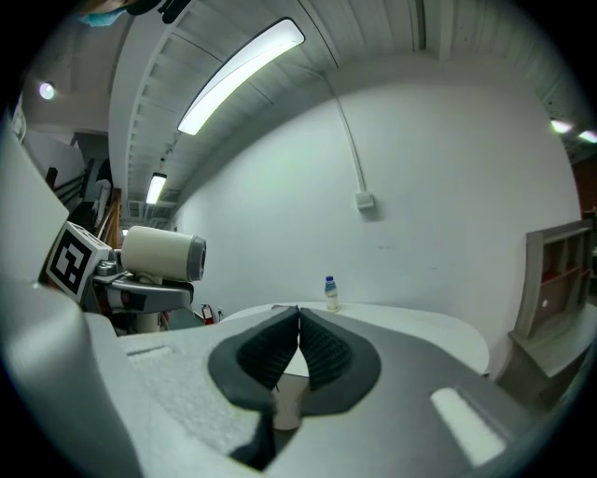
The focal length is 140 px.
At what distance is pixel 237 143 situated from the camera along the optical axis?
4.509ft

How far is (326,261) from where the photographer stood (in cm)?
87.9

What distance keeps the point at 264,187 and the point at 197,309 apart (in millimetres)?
2479

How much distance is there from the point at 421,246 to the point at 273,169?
115.4cm

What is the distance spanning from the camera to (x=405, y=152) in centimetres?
61.5

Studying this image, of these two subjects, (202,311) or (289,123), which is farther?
(202,311)

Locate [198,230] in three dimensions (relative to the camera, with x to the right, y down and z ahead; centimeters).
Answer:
(-149.7, -12.3, 183.8)

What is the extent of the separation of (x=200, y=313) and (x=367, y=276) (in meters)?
2.71

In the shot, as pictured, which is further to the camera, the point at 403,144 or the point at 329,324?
the point at 403,144

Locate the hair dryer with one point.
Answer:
(160, 253)

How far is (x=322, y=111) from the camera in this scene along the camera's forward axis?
2.810 feet

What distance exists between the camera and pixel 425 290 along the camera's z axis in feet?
1.91

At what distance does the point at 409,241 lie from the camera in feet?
2.09

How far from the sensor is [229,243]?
55.46 inches

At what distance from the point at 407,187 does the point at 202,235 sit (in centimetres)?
224.7

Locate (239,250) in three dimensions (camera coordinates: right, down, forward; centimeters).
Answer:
(-58.6, 12.1, 132.3)

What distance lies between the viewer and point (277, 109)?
1.08m

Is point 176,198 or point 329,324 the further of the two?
point 176,198
